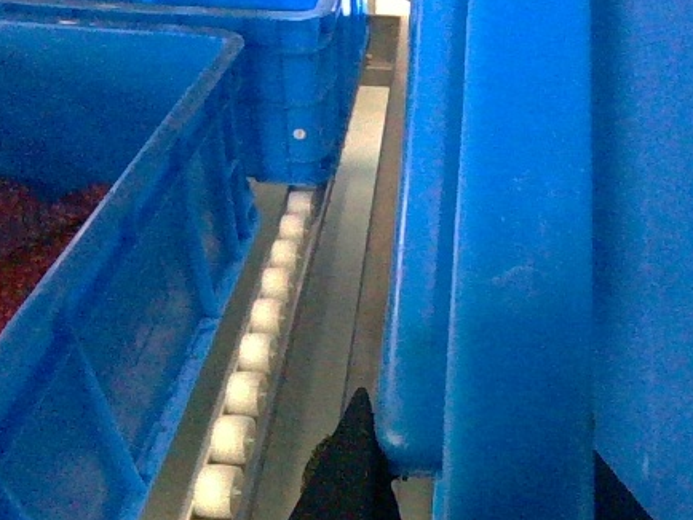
Input: camera to point (510, 460) longer than camera to point (91, 449)? Return a boolean.
Output: false
Input: camera to point (170, 182) longer than camera to point (642, 263)? Return a boolean.
Output: true
Input: camera to point (409, 391) longer than camera to point (66, 346)? Return a boolean.
Output: false
Input: From where this photo was taken, how far away is point (452, 270) (inches)?
Output: 3 inches from the camera.
Input: Please give distance of point (452, 270) from point (91, 449). [inches]
Output: 11 inches
Input: Distance, point (642, 263) to point (170, 182) (inches)?
Output: Looks like 10 inches.
Input: Judging from the image, how far is point (66, 346) from point (510, 460) (inches)?
Output: Around 10 inches, point to point.
